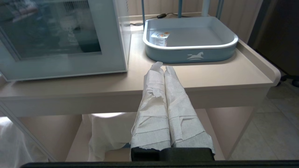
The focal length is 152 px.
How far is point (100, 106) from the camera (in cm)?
47.6
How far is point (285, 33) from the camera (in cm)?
176.1
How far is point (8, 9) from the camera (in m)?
0.372
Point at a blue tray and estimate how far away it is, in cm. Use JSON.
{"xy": [191, 52], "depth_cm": 51.0}
